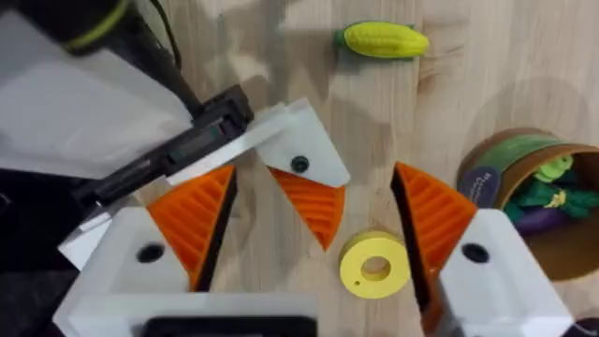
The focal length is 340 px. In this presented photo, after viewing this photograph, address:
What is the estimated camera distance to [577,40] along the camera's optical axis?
0.353 meters

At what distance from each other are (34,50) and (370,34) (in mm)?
281

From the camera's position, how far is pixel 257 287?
0.436m

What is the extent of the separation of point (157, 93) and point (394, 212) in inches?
12.70

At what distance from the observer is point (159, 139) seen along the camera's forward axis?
0.551ft

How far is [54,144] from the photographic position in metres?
0.125

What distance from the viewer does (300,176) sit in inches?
8.25

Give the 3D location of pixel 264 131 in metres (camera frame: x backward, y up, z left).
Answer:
(-0.176, 0.016, 0.020)

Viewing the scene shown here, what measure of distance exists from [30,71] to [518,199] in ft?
1.215

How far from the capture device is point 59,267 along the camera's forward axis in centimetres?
134.0

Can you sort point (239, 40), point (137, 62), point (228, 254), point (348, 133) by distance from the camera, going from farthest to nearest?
point (228, 254)
point (348, 133)
point (239, 40)
point (137, 62)

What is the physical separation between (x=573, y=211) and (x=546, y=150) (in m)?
0.093

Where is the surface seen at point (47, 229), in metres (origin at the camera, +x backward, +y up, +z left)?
(-1.285, -0.250, 0.962)

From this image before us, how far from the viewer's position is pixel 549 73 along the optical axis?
1.190 ft

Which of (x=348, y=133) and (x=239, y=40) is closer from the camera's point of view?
(x=239, y=40)

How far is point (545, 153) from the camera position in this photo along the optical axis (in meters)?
0.298

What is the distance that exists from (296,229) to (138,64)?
0.935 ft

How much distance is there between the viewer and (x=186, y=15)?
33.1cm

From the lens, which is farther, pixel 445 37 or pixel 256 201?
pixel 256 201

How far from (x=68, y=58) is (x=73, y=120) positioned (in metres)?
0.030

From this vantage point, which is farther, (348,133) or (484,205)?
(348,133)

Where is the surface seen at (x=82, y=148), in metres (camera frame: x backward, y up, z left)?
(-0.137, 0.006, 0.088)

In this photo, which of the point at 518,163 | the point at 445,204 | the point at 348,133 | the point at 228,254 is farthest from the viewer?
the point at 228,254
